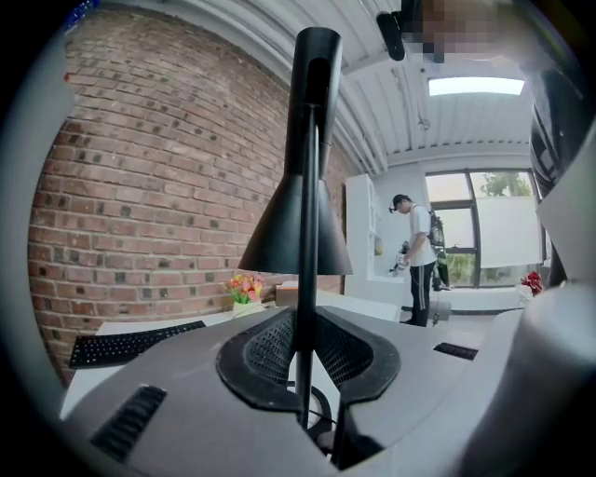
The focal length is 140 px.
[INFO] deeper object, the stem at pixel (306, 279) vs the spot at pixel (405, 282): spot at pixel (405, 282)
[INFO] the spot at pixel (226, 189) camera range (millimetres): 599
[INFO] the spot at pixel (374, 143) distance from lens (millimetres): 1549
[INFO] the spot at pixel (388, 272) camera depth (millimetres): 1600
